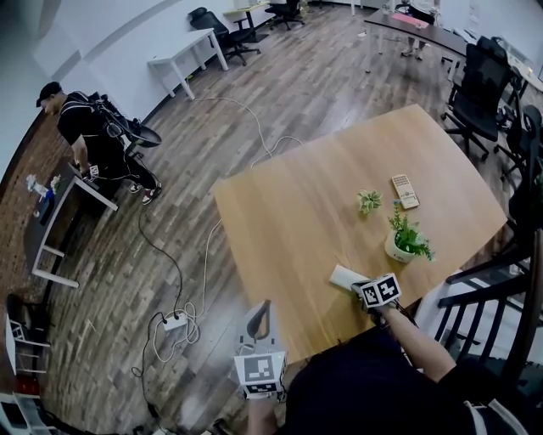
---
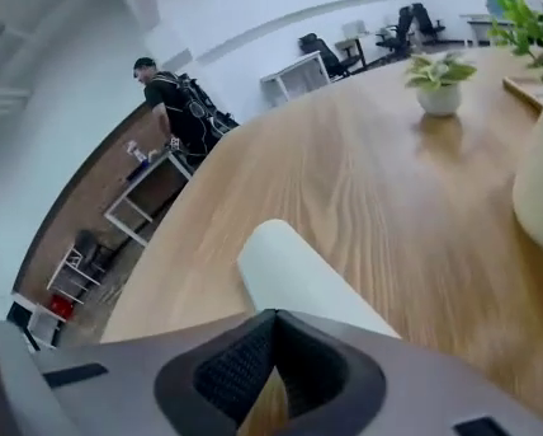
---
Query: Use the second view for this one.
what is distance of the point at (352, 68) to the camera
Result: approximately 9.8 feet
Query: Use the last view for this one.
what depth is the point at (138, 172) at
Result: approximately 6.6 feet
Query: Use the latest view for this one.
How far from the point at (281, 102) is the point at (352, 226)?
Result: approximately 11.0 feet
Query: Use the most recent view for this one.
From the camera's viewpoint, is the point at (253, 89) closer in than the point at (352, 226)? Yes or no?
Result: no
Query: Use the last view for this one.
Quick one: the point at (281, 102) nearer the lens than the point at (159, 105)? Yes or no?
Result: no
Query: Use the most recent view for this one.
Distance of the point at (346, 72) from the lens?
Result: approximately 9.0 feet
